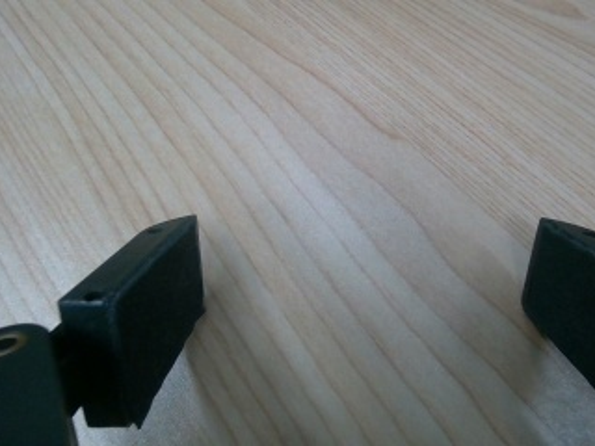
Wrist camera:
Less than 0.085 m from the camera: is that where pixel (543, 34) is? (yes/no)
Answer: No
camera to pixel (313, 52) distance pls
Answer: 0.142 m
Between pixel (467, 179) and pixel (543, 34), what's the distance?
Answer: 0.074 m
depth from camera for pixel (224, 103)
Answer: 0.133 m
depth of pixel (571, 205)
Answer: 0.108 m
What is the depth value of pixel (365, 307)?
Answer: 0.099 m
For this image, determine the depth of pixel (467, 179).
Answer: 0.114 m
